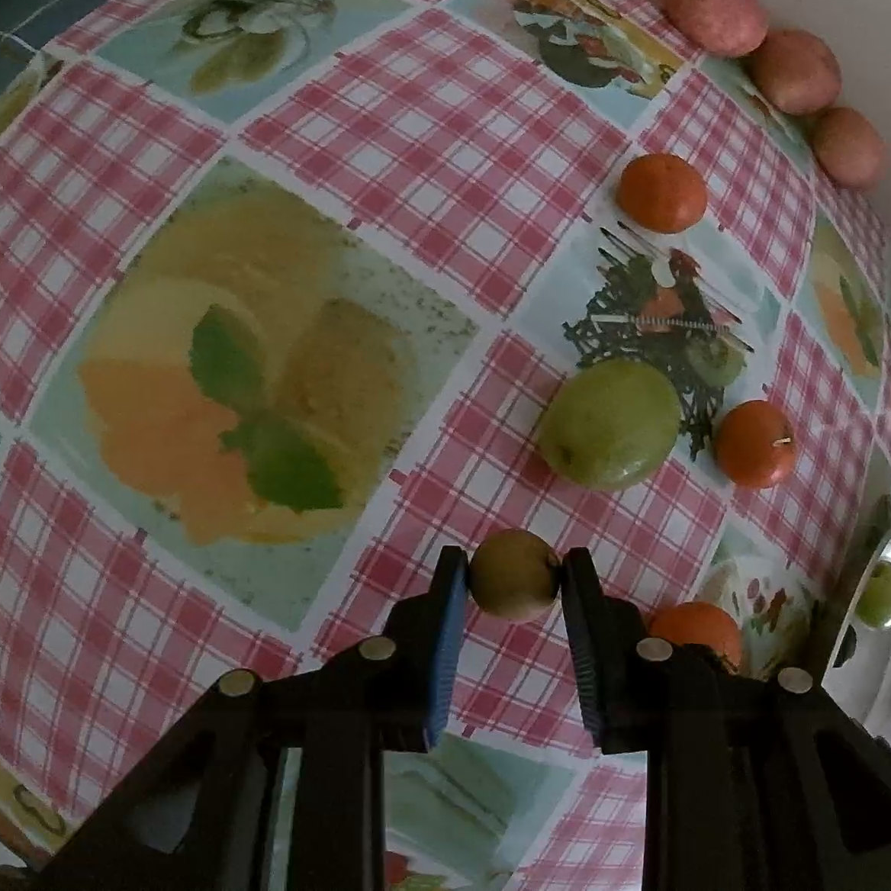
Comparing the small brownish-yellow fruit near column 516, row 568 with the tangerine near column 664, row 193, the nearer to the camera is the small brownish-yellow fruit.
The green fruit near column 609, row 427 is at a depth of 0.129 m.
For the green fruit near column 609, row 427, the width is 0.039 m.
